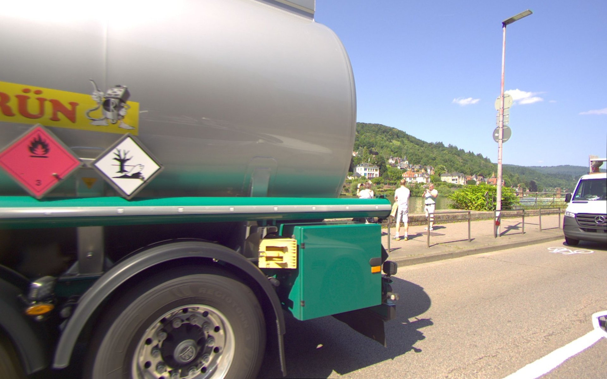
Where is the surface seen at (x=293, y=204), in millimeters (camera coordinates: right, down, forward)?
(-92, 89, 2247)

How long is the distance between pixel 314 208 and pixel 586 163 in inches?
550

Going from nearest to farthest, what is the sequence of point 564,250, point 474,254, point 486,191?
point 474,254
point 564,250
point 486,191

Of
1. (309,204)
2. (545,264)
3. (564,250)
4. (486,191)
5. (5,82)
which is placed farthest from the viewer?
(486,191)

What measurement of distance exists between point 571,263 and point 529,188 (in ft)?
52.6

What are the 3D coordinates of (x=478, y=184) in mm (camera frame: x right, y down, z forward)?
(11785, -474, 21269)

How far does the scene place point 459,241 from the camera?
8.86m

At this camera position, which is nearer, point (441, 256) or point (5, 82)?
point (5, 82)

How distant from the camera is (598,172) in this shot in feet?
33.2

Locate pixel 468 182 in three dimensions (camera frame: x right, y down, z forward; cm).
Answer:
(1133, -64, 2165)

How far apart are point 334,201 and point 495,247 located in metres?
8.34

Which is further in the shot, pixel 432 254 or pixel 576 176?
pixel 576 176

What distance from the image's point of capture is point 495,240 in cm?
912

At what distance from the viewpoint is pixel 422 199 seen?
1185 cm

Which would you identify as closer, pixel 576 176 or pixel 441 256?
pixel 441 256

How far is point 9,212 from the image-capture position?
4.71ft

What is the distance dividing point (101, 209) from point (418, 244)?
7.84 meters

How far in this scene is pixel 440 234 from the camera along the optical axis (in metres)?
9.93

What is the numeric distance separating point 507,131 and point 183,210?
11.5 meters

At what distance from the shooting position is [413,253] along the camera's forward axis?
727 cm

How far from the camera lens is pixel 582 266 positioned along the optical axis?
6454 mm

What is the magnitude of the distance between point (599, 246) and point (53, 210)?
475 inches

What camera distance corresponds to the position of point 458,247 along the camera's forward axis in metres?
8.12
